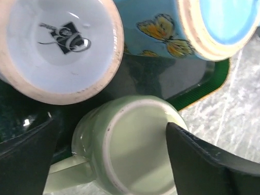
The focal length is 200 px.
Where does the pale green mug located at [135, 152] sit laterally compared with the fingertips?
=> Right by 0.7 in
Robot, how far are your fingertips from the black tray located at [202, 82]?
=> 8.1 in
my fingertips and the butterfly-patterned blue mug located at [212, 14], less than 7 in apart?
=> Yes
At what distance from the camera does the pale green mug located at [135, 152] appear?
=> 5.4 in
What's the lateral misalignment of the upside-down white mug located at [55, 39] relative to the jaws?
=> Left by 1.0 in
